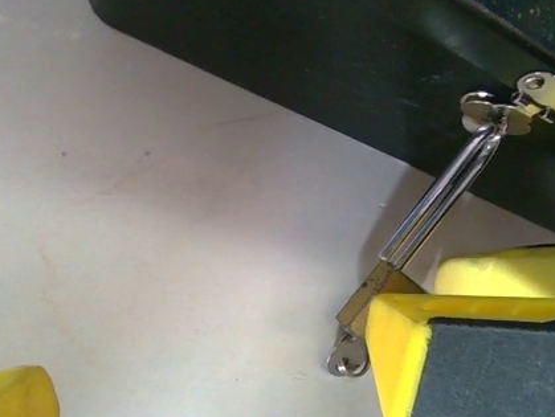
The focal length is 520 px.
### I need to know if the point at (441, 99) is closer than 9 centimeters to the camera. Write 1 for yes and 0 for no.
0

### Find the depth of the point at (86, 109).
Estimated at 16.1 centimeters.

### Is it more than 43 centimeters from the camera to the point at (423, 123)? Write 1 for yes and 0 for no.
0

### depth from camera for the point at (147, 41)
About 17.0 centimeters.

